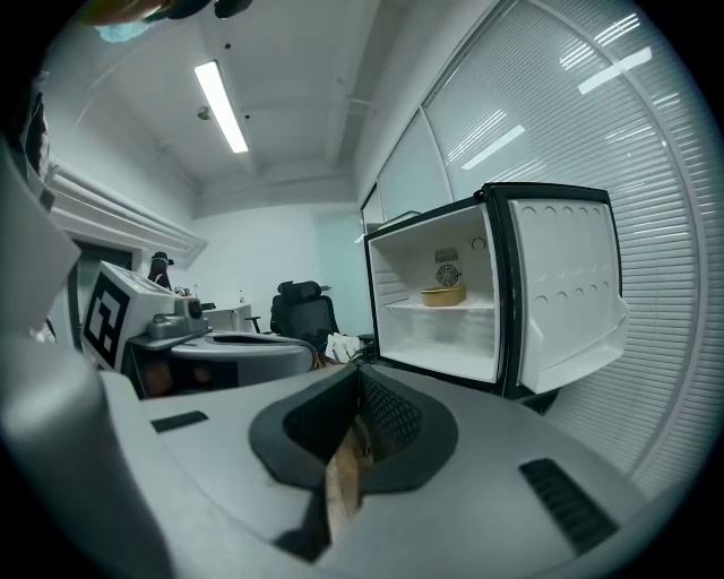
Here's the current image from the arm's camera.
distance from camera to point 365,338 (meters) = 1.14
point 252,180 distance from viewpoint (meters) = 2.40
larger camera distance point 293,286 or point 265,288 = point 265,288
more distant of point 216,182 / point 285,330 = point 216,182
estimated 3D distance, point 265,288 to point 216,182 (meters) = 2.18
